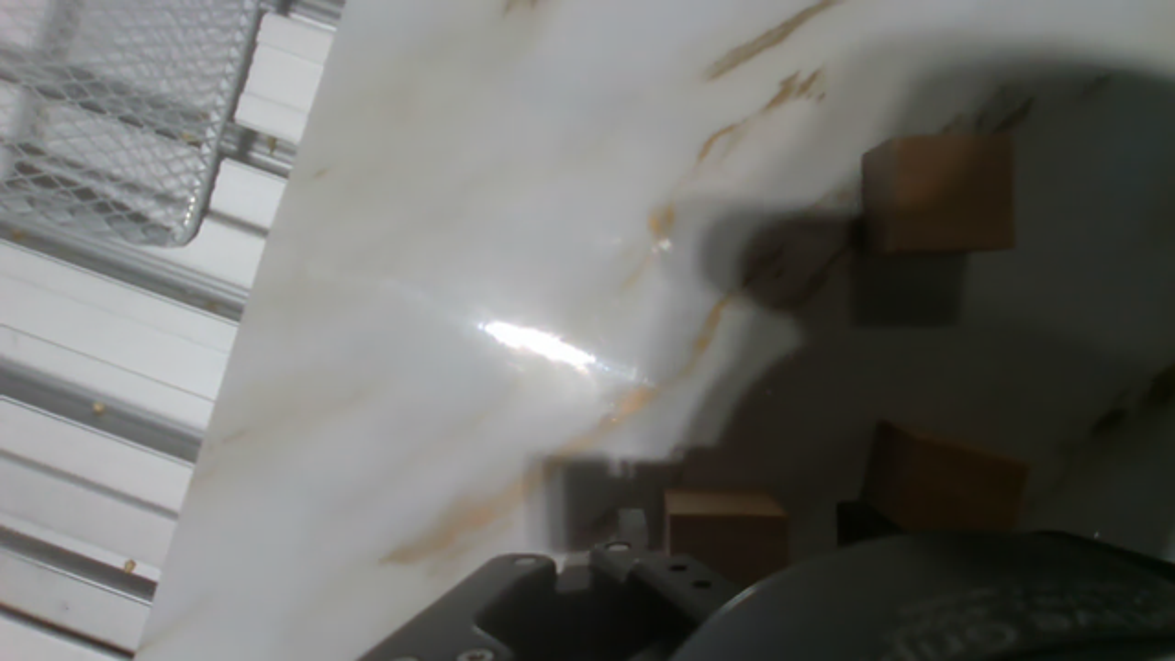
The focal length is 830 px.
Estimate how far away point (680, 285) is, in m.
0.244
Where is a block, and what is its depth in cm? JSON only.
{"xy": [937, 177], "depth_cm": 21.1}
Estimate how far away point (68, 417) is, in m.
0.251
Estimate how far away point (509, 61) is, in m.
0.243
